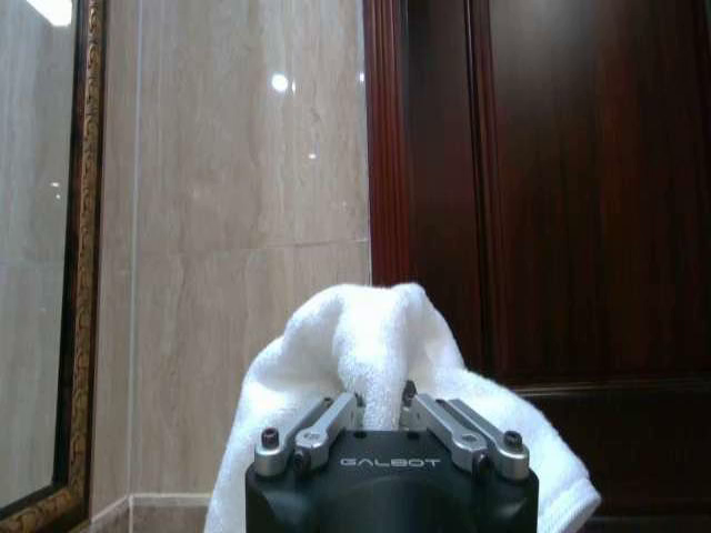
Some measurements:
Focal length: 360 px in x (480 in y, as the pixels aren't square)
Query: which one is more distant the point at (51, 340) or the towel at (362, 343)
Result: The point at (51, 340)
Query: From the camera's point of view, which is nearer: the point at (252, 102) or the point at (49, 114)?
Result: The point at (49, 114)
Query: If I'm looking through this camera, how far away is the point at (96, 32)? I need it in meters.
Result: 0.522 m
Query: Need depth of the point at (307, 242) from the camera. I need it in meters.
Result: 0.585 m
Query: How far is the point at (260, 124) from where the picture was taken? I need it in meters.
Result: 0.618 m
